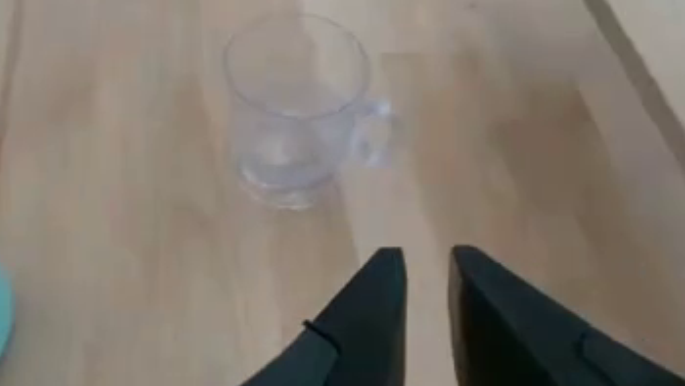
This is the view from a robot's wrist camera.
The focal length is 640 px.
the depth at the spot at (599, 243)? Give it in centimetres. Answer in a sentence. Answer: Seen from the camera, the spot at (599, 243) lies at a depth of 37.6 centimeters.
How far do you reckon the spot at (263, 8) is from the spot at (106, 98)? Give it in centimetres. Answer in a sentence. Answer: Taking depth into account, the spot at (263, 8) and the spot at (106, 98) are 13.0 centimeters apart.
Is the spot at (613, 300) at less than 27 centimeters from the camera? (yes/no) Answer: no
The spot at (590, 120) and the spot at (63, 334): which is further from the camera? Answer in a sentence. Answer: Comparing how far the spot at (590, 120) and the spot at (63, 334) are from the camera, the farther is the spot at (590, 120).
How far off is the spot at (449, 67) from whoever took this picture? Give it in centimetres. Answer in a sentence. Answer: The camera sees the spot at (449, 67) at a depth of 44.1 centimeters.
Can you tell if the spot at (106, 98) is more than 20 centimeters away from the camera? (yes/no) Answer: yes
